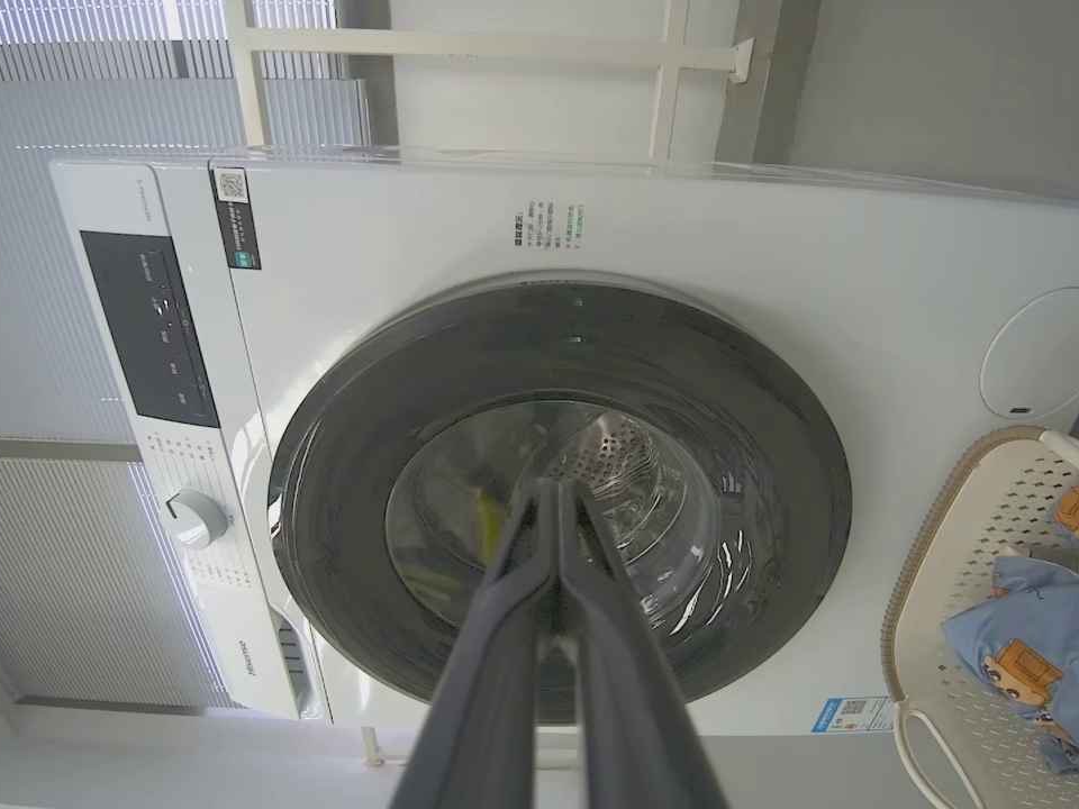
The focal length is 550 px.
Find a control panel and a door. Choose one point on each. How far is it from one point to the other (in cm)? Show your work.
Control panel: at (147, 326), depth ~ 40.7 cm
Door: at (337, 448), depth ~ 40.2 cm
Difference in the image plane ~ 17.1 cm
Depth difference = 40.7 - 40.2 = 0.5 cm
Distance = sqrt(difference in the image plane**2 + depth difference**2) = sqrt(17.1**2 + 0.5**2) = 17.1 cm
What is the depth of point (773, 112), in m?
0.961
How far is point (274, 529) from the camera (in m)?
0.438
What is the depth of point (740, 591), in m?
0.469
